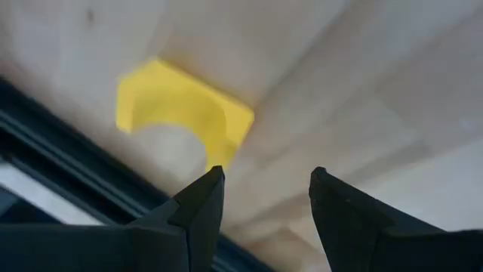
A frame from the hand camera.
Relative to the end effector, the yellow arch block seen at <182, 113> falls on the left.
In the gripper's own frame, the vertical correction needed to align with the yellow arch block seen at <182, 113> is 22 millimetres up.
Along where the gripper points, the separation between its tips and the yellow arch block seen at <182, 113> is 37 millimetres.
